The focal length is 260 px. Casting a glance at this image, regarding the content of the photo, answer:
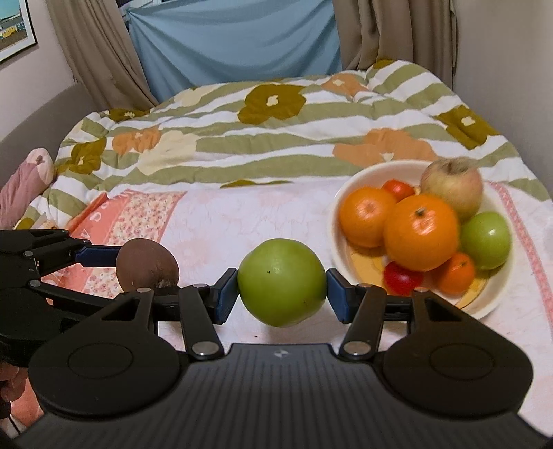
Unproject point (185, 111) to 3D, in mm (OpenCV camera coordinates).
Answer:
(-430, -465, 1044)

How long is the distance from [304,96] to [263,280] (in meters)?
0.810

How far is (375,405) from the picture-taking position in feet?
0.122

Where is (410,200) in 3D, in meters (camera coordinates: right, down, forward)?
(0.099, -0.010, 0.178)

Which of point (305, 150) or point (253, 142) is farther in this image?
point (253, 142)

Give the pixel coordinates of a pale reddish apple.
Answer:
(452,188)

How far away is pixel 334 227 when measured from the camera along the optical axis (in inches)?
9.04

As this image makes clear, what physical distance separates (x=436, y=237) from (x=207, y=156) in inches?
27.79

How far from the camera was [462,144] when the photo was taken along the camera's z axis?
59.6 centimetres

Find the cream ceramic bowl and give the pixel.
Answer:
[498, 294]

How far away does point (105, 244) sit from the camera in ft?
1.031

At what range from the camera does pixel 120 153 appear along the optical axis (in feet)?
2.824

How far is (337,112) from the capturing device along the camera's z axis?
2.388 feet

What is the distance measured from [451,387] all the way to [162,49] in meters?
1.670

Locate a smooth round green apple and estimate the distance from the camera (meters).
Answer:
[282, 282], 0.113 meters

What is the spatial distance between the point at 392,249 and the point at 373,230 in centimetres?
3.7

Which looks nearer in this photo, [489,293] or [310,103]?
[489,293]

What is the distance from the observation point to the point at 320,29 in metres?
1.101

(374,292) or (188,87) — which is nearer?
(374,292)

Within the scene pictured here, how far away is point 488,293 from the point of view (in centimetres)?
16.3
